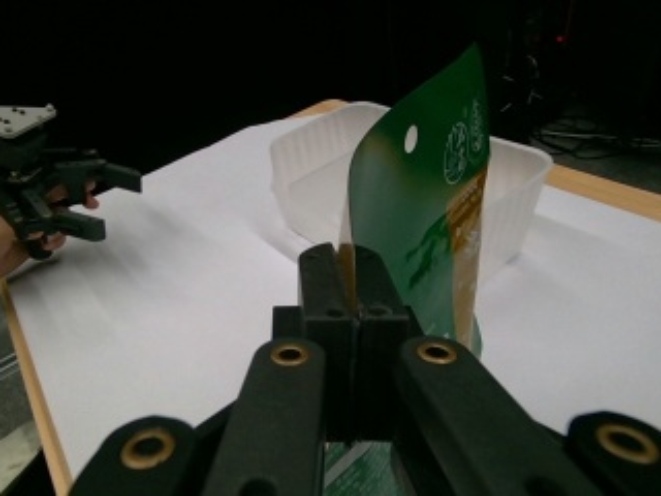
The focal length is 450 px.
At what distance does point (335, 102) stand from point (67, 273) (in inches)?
20.49

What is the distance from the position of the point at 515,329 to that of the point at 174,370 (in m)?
0.270

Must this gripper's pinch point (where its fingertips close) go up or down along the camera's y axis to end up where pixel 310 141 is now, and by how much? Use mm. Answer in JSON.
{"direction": "up", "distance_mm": 120}

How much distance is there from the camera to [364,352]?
7.7cm

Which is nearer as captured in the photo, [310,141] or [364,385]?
[364,385]

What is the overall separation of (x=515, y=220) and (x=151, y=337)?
12.61 inches

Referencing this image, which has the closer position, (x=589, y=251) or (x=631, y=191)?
(x=589, y=251)

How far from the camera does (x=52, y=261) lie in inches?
19.24

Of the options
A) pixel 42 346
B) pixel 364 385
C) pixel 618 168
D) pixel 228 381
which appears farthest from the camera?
pixel 618 168

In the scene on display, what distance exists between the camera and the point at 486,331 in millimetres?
354

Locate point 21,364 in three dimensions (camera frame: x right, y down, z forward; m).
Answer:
(-0.276, 0.104, 0.380)

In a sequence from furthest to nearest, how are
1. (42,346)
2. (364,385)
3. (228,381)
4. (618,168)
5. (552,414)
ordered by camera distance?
1. (618,168)
2. (42,346)
3. (228,381)
4. (552,414)
5. (364,385)

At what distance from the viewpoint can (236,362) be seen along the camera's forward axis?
1.172 ft

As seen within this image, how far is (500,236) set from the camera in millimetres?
360

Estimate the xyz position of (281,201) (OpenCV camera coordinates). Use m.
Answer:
(-0.050, -0.047, 0.456)

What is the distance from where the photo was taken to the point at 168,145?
1362 millimetres

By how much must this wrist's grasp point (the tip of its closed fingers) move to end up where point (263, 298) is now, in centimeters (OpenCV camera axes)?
(-6.3, 4.0, 29.9)

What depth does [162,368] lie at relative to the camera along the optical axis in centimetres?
35.9

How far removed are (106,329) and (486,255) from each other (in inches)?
13.26

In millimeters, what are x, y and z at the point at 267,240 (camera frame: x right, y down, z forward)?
(-68, -8, 479)

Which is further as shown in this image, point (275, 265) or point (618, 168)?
point (618, 168)

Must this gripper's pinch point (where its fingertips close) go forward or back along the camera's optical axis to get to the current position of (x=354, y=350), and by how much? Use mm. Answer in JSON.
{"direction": "back", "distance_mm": 34}

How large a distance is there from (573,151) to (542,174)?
5.589 feet

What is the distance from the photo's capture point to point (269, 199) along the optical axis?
0.541 meters

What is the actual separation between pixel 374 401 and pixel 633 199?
0.516 m

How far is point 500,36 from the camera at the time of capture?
160.3 centimetres

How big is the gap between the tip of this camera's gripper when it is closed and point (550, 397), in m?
0.262
